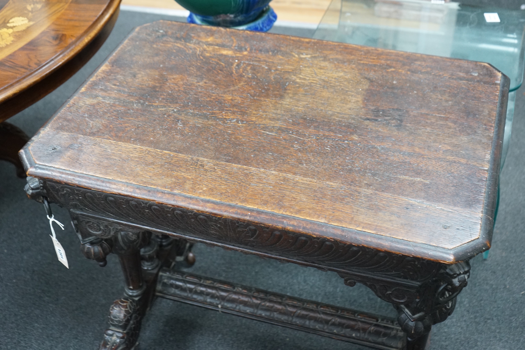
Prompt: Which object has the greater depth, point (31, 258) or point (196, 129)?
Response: point (31, 258)

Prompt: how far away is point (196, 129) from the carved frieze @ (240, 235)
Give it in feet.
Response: 0.8 ft

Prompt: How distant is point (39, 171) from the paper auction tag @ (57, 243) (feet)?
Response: 0.7 ft

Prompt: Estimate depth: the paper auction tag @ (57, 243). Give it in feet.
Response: 5.1 ft

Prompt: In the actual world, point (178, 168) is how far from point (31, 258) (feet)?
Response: 2.9 ft

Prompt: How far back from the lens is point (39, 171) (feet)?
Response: 4.6 ft

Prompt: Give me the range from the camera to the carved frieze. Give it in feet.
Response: 4.6 ft

